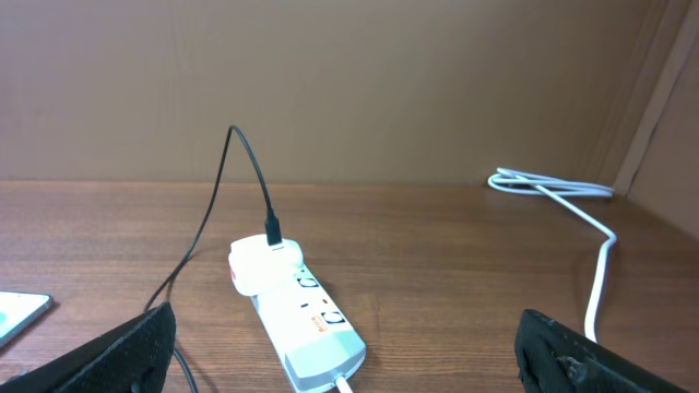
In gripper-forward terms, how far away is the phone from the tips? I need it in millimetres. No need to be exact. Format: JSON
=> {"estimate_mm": 189}
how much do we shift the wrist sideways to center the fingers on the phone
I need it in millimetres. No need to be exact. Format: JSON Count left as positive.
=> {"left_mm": 312}
